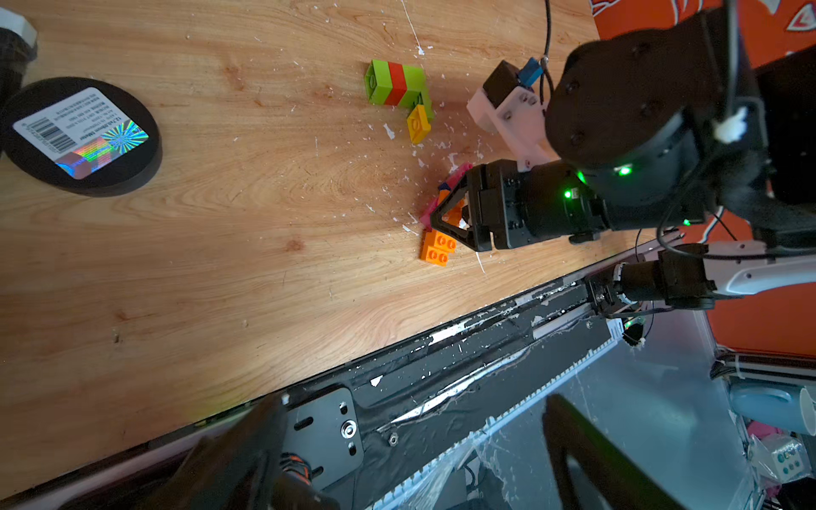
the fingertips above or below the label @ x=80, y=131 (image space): below
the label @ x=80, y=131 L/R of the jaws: left
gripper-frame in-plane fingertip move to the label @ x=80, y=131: left: 23.8 cm, up: 6.5 cm
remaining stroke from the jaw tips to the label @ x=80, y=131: 15.6 cm
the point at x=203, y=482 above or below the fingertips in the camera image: below
